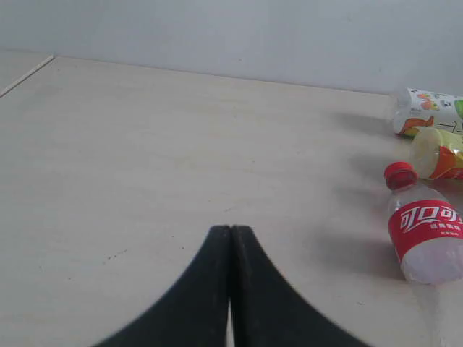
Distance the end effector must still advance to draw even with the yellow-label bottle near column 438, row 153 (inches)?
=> approximately 11.5 inches
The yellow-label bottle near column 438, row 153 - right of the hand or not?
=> yes
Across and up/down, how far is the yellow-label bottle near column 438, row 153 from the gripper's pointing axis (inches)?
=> 9.5 inches to the right, 2.8 inches down
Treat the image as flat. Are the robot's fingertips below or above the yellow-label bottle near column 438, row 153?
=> below
